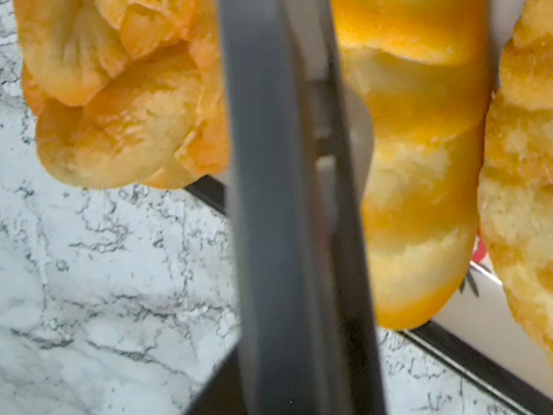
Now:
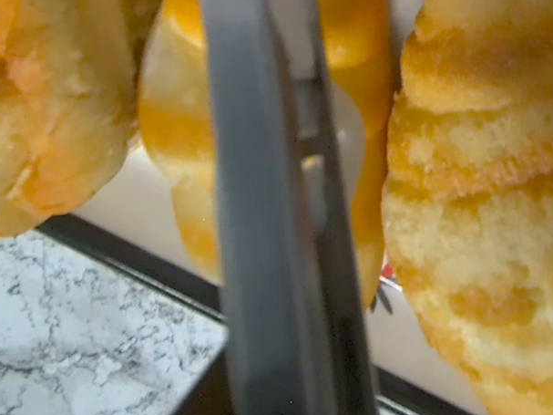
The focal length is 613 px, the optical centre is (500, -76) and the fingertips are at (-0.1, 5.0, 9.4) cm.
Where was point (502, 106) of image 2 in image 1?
out of view
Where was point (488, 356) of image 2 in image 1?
out of view
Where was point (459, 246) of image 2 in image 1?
[548, 226]
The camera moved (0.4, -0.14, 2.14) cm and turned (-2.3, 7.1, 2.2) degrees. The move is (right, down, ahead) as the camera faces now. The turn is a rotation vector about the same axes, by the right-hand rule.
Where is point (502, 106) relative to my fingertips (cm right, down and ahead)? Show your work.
In image 1: out of view, so can't triangulate
Estimated depth ~ 12.8 cm
Right of the camera ~ 0.0 cm
Down from the camera ~ 3.6 cm
Offset = (right, down, depth) - fingertips = (0.0, 3.6, 12.8) - (-0.1, 5.0, 9.4) = (0.1, -1.4, 3.4) cm
Between the fingers? no
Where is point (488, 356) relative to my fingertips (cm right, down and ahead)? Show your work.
In image 1: out of view, so can't triangulate
Estimated depth ~ 13.0 cm
Right of the camera ~ -0.2 cm
Down from the camera ~ 8.6 cm
Offset = (right, down, depth) - fingertips = (-0.2, 8.6, 13.0) - (-0.1, 5.0, 9.4) = (-0.1, 3.6, 3.6) cm
Between the fingers? no
